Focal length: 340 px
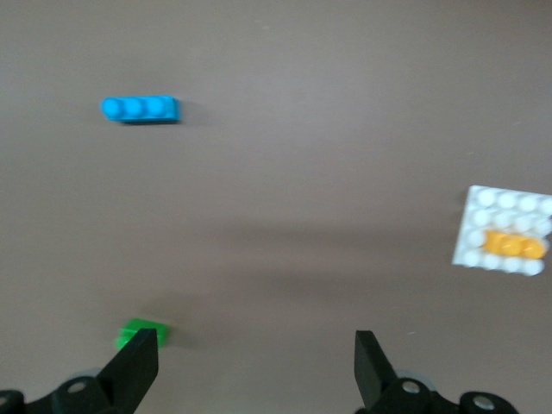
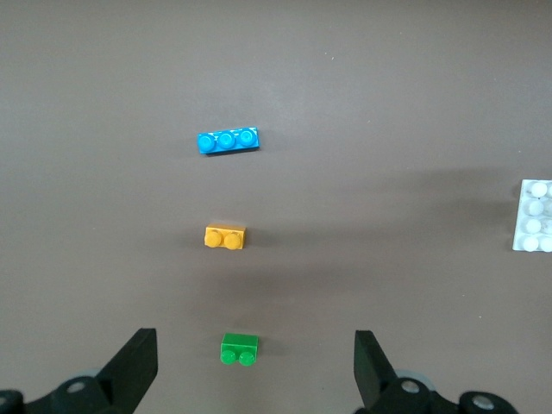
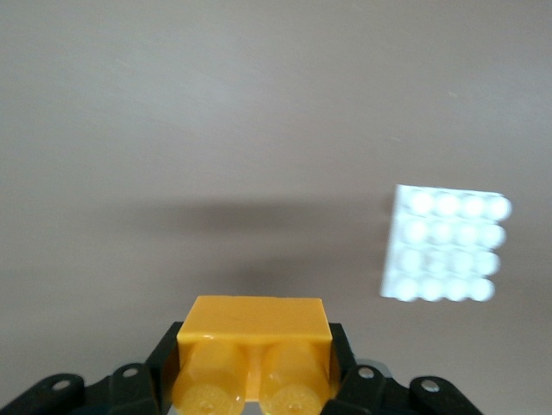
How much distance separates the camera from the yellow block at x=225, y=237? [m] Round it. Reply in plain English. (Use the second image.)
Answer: Approximately 0.54 m.
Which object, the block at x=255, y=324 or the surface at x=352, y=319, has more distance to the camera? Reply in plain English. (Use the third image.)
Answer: The surface at x=352, y=319.
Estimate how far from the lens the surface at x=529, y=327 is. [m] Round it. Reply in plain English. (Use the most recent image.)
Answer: Maybe 0.43 m.
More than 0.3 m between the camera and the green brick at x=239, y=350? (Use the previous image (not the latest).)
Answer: yes
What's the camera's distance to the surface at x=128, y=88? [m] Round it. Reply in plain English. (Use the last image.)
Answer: The depth is 0.29 m.
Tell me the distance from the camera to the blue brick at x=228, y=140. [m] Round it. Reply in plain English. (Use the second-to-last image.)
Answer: Approximately 0.52 m.
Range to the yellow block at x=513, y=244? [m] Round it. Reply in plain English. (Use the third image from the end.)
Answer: Looks like 0.49 m.
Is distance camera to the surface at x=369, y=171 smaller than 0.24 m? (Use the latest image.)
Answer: no
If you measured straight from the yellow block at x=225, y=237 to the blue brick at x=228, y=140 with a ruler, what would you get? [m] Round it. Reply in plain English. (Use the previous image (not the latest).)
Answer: 0.15 m
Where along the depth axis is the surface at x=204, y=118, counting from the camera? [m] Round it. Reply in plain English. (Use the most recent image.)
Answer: Estimated at 0.31 m.
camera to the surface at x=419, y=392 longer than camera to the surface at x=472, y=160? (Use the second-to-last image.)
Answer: no
